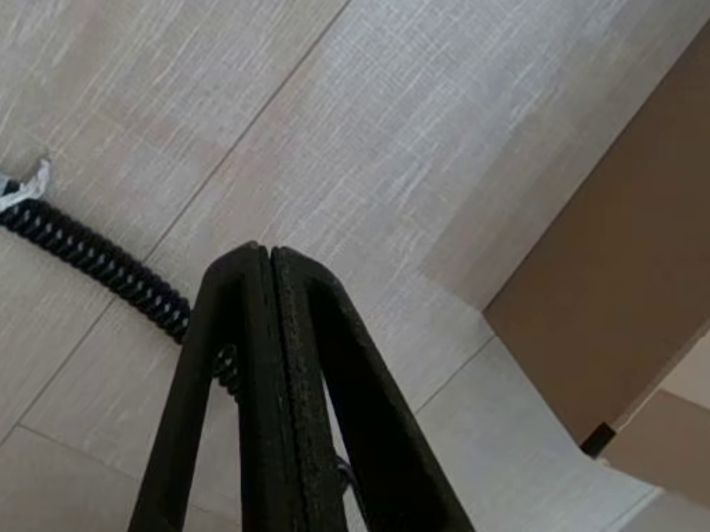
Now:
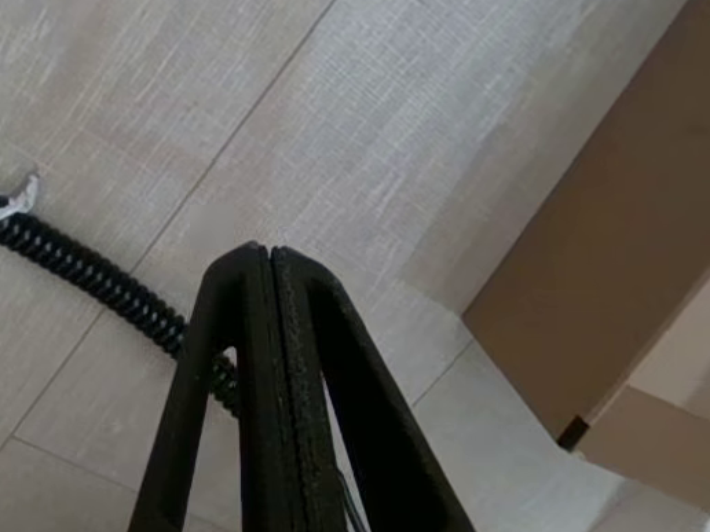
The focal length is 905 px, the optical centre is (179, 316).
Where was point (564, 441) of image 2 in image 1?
[588, 447]
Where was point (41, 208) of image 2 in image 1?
[53, 193]
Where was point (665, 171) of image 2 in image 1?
[704, 169]
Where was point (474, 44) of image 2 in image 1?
[507, 31]
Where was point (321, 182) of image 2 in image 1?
[343, 171]
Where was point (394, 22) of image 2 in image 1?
[425, 6]
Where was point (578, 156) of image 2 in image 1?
[611, 149]
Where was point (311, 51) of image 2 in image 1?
[338, 35]
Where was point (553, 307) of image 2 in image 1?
[580, 306]
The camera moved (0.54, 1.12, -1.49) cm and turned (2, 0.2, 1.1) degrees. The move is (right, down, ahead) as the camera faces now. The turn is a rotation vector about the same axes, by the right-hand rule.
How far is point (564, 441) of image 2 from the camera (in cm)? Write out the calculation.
Same point in image 1: (588, 447)
Lens distortion: small
Without the rotation = (588, 447) rotated by (-2, -0.2, -1.1) degrees = (589, 471)
Shift in y = 471 - 441 = 30 px
Pixels from centre = 471 - 316 = 155 px
Depth = (focal length · move down - pixels from centre · move ahead) / shift = (905 · 1.12 - 155 · (-1.49)) / 30 = (1013.6 - (-230.95)) / 30 = 1244.55 / 30 = 41.5 cm
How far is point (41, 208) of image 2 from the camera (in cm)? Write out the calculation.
Same point in image 1: (53, 193)
Lens distortion: small
Without the rotation = (53, 193) rotated by (-2, -0.2, -1.1) degrees = (48, 227)
Shift in y = 227 - 208 = 19 px
Pixels from centre = 227 - 316 = -89 px
Depth = (focal length · move down - pixels from centre · move ahead) / shift = (905 · 1.12 - (-89) · (-1.49)) / 19 = (1013.6 - 132.61) / 19 = 880.99 / 19 = 46.4 cm
